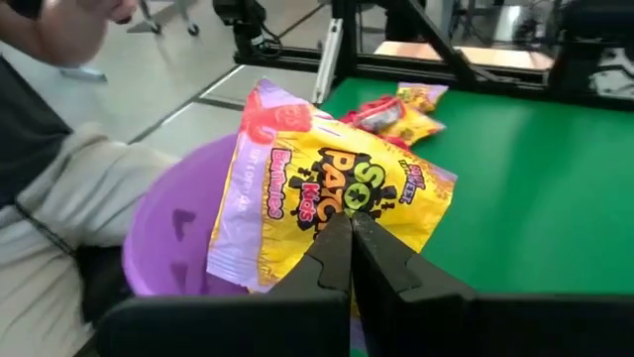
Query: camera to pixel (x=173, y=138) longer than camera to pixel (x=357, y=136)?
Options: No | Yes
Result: Yes
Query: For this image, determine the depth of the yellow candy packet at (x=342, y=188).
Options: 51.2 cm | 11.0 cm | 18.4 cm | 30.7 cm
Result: 11.0 cm
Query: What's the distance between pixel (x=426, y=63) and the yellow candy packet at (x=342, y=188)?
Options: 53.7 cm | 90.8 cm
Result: 53.7 cm
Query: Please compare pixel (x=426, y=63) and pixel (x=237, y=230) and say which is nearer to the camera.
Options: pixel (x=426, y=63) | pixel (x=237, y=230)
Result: pixel (x=237, y=230)
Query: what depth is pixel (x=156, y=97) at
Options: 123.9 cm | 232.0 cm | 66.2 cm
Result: 232.0 cm
